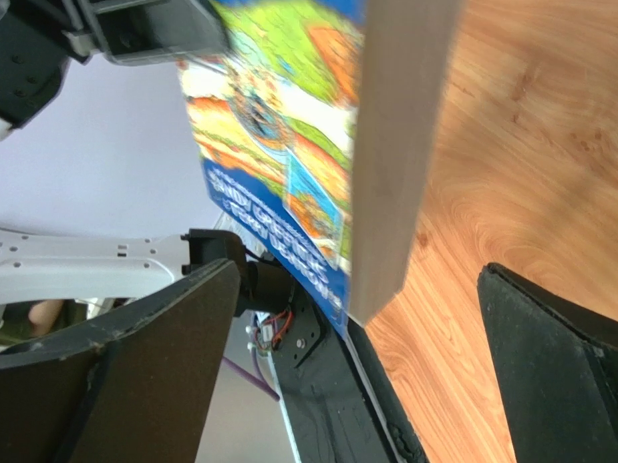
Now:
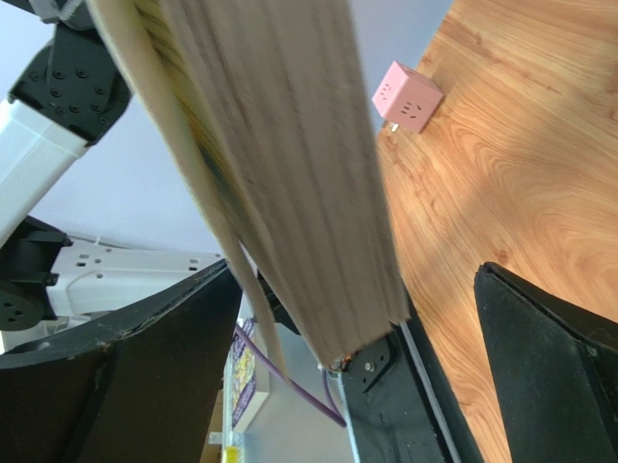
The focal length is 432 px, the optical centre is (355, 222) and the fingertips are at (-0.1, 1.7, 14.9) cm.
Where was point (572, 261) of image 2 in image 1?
[482, 243]
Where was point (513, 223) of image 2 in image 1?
[432, 210]
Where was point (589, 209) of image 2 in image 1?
[495, 198]
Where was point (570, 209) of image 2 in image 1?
[480, 198]
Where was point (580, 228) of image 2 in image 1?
[488, 215]
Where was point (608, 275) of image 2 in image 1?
[509, 254]
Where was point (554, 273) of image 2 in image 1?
[467, 253]
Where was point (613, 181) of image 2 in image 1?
[514, 176]
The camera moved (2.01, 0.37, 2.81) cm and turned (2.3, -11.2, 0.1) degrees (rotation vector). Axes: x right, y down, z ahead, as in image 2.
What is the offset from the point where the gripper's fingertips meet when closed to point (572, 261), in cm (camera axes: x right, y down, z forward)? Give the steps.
Match in image 1: (482, 243)
Lens distortion: small
Corrected for the turn = (482, 243) rotated by (-2.3, 11.2, -0.1) degrees = (581, 263)
Parallax in x = 581 − 572 = 9 px, too small to triangulate
Estimated depth ≈ 31.8 cm
Right of the camera ≈ 16.1 cm
Down from the camera ≈ 3.0 cm
From the fingertips = (right, down, depth) − fingertips = (16.1, 3.0, 31.8) − (-0.1, 1.7, 14.9) = (16.2, 1.3, 16.9) cm
Between the fingers? no
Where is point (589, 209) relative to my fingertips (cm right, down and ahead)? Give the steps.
Match in image 1: (495, 198)
Lens distortion: small
Corrected for the turn = (495, 198) rotated by (-2.3, 11.2, -0.1) degrees = (596, 214)
Parallax in x = 596 − 589 = 7 px, too small to triangulate
Estimated depth ≈ 31.8 cm
Right of the camera ≈ 17.4 cm
Down from the camera ≈ -1.0 cm
From the fingertips = (right, down, depth) − fingertips = (17.4, -1.0, 31.8) − (-0.1, 1.7, 14.9) = (17.5, -2.7, 16.9) cm
Between the fingers? no
